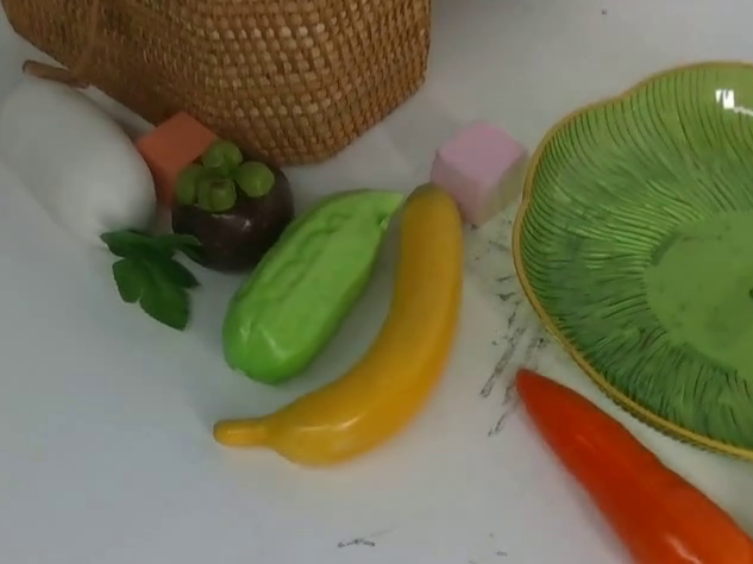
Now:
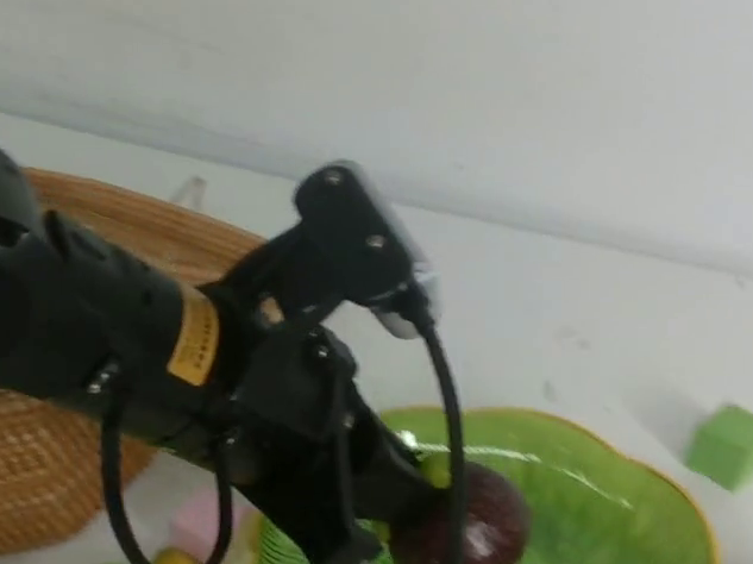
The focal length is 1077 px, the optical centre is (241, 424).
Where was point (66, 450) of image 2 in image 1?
[339, 53]
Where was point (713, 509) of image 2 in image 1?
out of view
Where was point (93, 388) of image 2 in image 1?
moved
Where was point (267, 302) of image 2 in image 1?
moved
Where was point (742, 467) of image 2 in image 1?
out of view
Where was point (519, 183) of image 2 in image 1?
out of view
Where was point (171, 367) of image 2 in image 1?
moved
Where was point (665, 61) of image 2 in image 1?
out of view
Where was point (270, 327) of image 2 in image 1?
moved
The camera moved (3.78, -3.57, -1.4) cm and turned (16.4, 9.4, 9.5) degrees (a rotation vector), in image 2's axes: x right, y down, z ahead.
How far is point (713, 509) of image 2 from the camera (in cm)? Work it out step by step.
Match in image 1: out of view, so can't triangulate
Depth by eye ≈ 63.6 cm
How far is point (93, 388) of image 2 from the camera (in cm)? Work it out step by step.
Match in image 1: it moved, so can't triangulate
Depth by eye ≈ 36.4 cm
